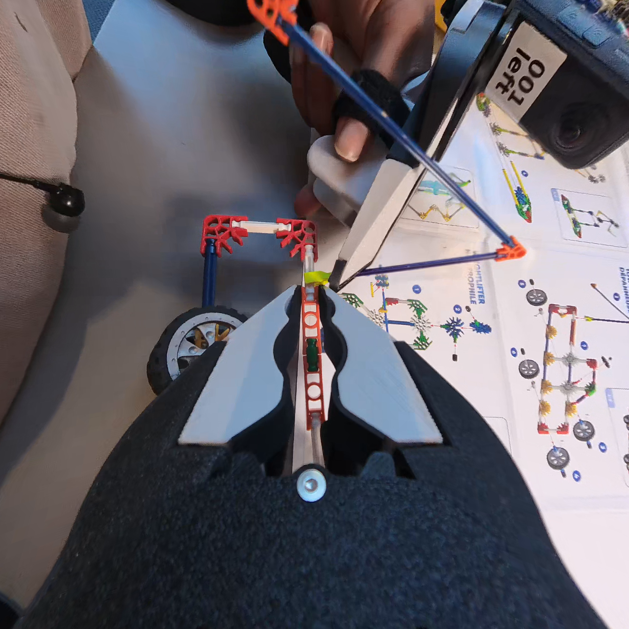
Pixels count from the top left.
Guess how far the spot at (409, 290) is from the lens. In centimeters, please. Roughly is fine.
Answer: Approx. 19cm.
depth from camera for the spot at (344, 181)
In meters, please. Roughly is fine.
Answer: Approx. 0.14m.
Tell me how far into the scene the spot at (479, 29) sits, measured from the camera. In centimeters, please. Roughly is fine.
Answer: Approx. 11cm.
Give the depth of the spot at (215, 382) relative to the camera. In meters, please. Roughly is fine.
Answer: Approx. 0.08m.
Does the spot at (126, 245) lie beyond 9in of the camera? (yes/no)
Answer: No.
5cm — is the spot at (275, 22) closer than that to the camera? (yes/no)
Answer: No.
